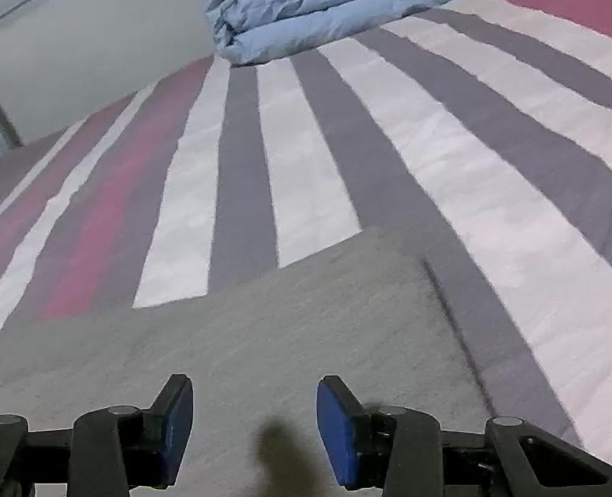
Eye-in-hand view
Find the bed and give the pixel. (573, 141)
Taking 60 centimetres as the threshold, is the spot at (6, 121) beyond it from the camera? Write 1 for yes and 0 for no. 1
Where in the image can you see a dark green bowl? Dark green bowl not found.
